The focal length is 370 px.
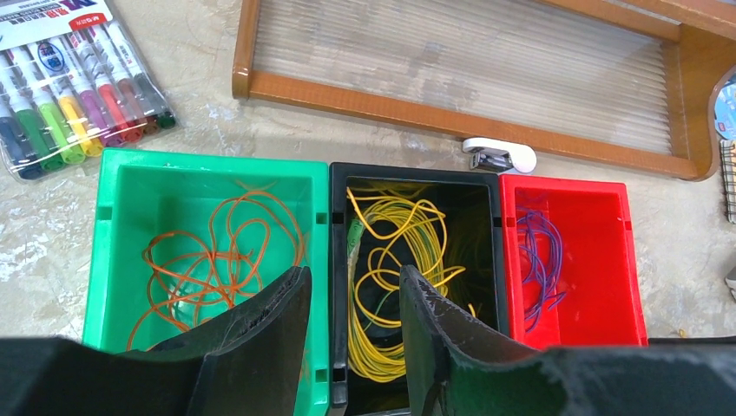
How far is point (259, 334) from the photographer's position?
80mm

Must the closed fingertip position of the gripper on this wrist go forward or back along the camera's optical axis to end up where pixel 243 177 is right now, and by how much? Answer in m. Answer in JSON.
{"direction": "forward", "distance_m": 0.071}

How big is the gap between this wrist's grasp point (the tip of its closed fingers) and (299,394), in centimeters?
13.2

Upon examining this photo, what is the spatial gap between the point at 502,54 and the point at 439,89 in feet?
0.298

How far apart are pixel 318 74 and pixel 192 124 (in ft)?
0.365

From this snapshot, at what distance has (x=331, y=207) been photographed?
0.223 metres

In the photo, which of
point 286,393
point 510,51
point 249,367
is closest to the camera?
point 249,367

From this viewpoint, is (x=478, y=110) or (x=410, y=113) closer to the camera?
(x=410, y=113)

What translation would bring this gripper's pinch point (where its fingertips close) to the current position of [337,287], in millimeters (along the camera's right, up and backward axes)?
(-13, -19, -69)

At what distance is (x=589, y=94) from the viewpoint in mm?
410

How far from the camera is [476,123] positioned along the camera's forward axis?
1.093 feet

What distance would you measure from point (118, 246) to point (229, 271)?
0.085m

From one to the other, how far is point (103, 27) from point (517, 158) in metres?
0.342

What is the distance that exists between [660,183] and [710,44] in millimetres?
158

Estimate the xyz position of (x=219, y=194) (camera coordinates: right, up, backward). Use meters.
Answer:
(-0.109, 0.012, -0.263)

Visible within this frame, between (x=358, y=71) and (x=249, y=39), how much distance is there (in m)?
0.100

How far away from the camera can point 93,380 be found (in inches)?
1.44

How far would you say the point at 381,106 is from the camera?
30.8 cm

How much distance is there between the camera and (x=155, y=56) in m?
0.284

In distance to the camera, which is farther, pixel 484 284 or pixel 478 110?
pixel 478 110

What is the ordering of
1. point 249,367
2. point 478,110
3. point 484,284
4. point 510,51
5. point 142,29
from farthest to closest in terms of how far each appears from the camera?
point 510,51 → point 478,110 → point 142,29 → point 484,284 → point 249,367

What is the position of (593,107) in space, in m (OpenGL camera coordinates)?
(0.242, 0.114, -0.407)

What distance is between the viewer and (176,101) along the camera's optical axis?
0.284 metres

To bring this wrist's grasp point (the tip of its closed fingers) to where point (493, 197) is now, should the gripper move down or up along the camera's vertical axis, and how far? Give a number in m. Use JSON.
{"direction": "up", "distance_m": 0.035}

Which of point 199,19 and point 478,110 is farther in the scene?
point 478,110

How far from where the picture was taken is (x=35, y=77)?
0.816 ft

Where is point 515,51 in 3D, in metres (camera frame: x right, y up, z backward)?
(0.149, 0.168, -0.390)
